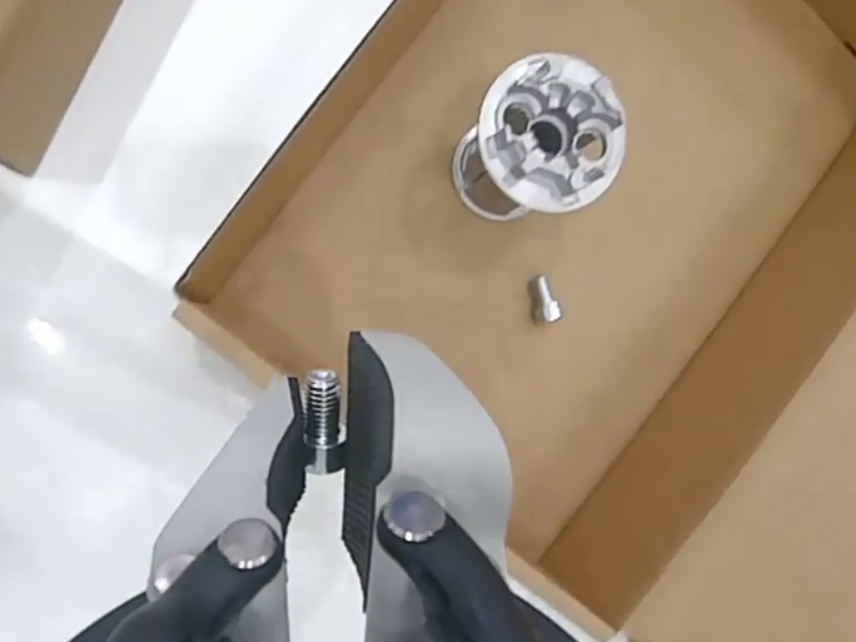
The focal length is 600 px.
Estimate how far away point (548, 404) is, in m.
0.292
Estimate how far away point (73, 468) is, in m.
0.270
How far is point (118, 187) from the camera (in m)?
0.263
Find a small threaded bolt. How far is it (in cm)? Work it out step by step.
Position in the image: (324, 434)
Opposite edges: (320, 369), (325, 473)
Apparent span = √((325 − 320)² + (473 − 369)²) = 104 px
True span ≈ 2.1 cm
Depth = focal length × true span / apparent span = 600 × 2.1 / 104 = 12.1 cm
